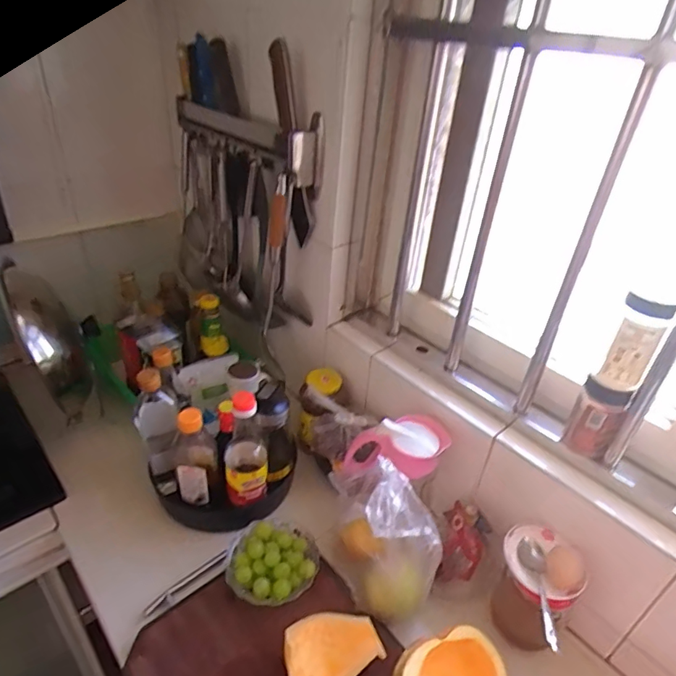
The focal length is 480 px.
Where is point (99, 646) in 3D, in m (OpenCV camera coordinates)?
(-0.562, 0.726, 1.132)

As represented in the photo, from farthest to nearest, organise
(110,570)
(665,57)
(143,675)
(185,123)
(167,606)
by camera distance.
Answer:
(110,570)
(185,123)
(167,606)
(143,675)
(665,57)

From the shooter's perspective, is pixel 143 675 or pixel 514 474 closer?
pixel 143 675

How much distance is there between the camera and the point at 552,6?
0.511 metres

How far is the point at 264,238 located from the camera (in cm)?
92.3

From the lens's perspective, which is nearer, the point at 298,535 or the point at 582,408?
the point at 582,408

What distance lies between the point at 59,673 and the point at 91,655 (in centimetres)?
6.7

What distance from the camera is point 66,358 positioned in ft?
2.850

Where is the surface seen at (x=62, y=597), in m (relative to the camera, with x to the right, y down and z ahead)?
(-0.596, 0.561, 1.040)

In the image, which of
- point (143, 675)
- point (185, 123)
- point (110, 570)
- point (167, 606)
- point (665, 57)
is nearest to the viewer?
point (665, 57)

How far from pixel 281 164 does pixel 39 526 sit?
2.413 feet

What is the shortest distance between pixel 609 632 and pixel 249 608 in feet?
1.630

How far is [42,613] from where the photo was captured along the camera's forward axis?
102.9 cm

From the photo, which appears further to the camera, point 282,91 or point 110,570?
point 110,570

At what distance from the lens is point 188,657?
0.629 metres

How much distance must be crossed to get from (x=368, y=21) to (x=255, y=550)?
763 mm

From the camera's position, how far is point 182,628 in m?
0.657

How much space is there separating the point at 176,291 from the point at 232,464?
0.396m

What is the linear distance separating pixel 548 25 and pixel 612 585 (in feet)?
2.297

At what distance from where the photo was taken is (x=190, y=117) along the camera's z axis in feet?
2.873

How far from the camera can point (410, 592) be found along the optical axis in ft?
2.193

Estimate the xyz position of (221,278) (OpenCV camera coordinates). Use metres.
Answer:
(-0.251, -0.127, 1.038)

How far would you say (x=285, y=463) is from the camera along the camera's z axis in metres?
0.865
